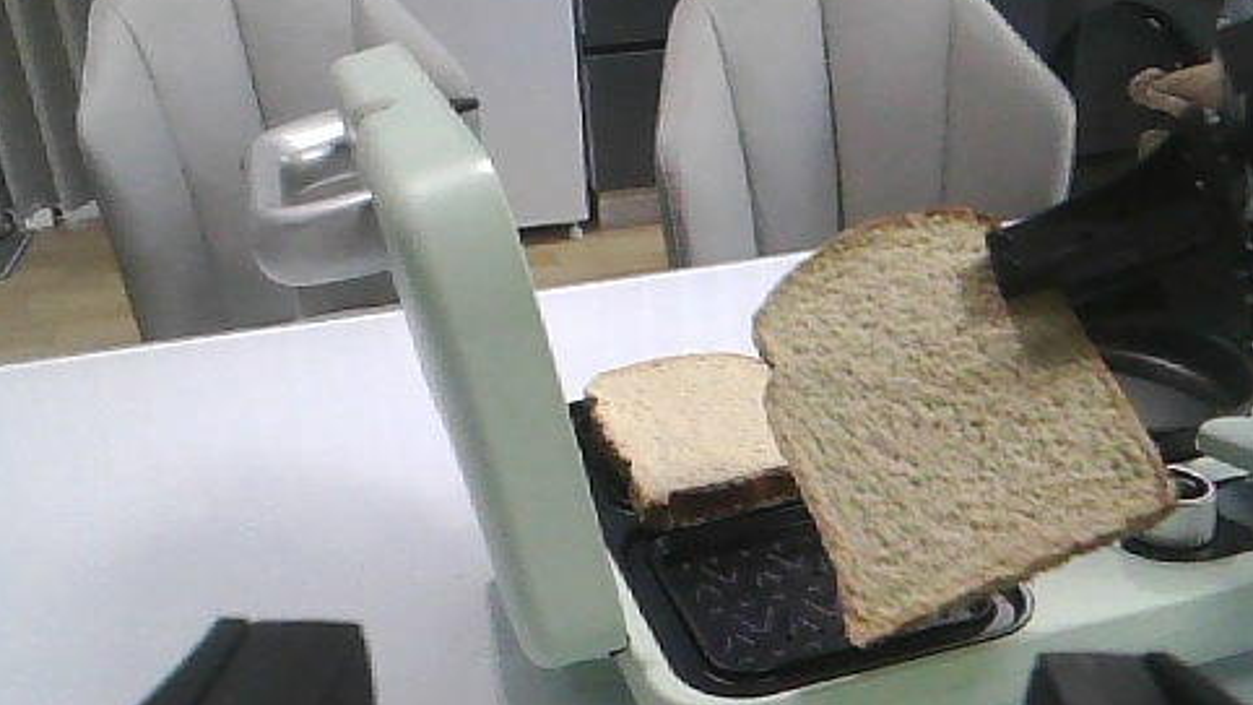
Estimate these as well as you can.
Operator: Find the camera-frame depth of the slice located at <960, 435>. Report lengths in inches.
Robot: ~15.8 inches
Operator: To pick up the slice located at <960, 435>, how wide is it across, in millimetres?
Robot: ~101 millimetres
